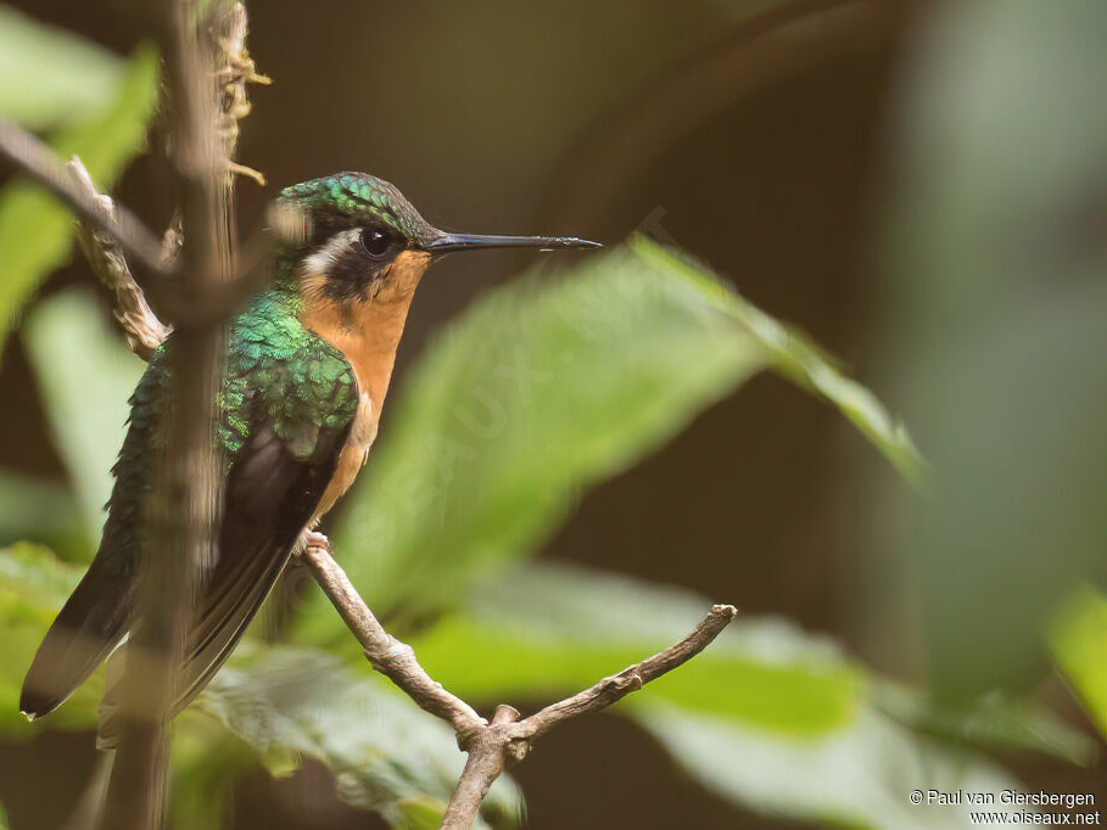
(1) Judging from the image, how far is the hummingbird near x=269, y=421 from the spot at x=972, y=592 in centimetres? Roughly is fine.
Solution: About 9 centimeters
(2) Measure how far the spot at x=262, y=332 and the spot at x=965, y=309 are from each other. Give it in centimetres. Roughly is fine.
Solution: About 9 centimeters
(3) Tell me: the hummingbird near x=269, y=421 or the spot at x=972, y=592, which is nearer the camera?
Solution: The spot at x=972, y=592
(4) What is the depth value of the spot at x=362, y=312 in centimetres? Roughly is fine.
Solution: About 22 centimeters
